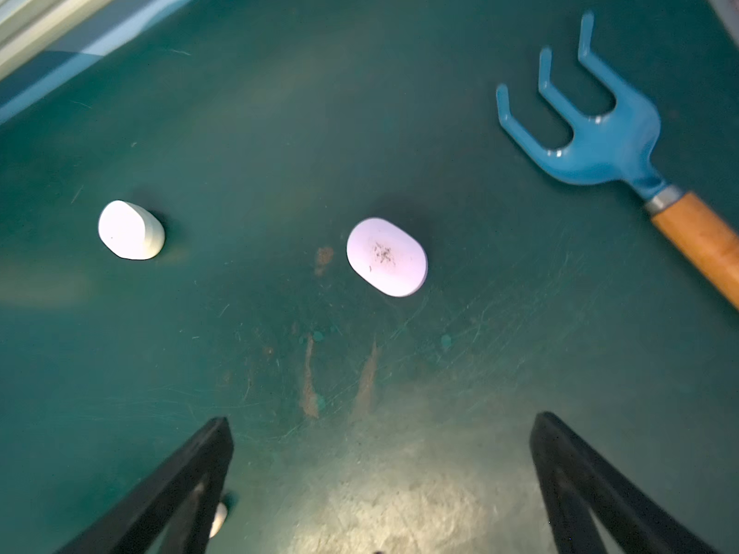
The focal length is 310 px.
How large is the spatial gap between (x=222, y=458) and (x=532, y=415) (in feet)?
0.602

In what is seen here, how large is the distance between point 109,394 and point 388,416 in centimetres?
26.8

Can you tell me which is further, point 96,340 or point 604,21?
point 96,340

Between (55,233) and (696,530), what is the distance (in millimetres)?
569

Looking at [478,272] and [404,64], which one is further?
[404,64]

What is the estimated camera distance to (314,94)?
0.257 meters

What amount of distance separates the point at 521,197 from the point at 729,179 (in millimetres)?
113

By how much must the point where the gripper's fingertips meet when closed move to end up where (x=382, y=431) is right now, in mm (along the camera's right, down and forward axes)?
(9, 59, 131)

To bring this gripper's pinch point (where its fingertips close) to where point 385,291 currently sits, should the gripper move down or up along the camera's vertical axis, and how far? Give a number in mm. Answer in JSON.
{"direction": "up", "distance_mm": 35}

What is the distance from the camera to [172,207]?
0.293m

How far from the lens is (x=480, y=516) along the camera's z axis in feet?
0.688

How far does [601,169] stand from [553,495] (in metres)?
0.183

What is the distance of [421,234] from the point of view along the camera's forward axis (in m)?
0.228

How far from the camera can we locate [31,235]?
34.8cm

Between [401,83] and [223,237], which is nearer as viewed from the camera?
[401,83]

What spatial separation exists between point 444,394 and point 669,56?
0.826ft

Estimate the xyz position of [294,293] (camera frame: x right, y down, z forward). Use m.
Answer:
(-0.060, 0.011, 0.254)

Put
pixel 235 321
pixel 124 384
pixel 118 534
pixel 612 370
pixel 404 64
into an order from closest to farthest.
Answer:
pixel 118 534 < pixel 612 370 < pixel 404 64 < pixel 235 321 < pixel 124 384

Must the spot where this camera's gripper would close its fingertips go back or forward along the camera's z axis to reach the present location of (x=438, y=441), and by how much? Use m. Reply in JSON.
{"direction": "forward", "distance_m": 0.120}

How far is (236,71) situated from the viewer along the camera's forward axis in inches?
11.08

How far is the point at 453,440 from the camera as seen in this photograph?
0.215 meters

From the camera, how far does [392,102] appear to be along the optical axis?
23.8 cm

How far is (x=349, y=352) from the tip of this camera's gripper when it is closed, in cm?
14.2

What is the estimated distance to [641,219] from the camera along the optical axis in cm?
18.9

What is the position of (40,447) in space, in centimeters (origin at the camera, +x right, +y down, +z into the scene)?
(-32.4, 15.6, 32.3)

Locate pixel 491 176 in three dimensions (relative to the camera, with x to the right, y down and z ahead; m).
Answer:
(0.087, -0.068, 0.215)

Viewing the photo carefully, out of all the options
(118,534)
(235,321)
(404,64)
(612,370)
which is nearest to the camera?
(118,534)
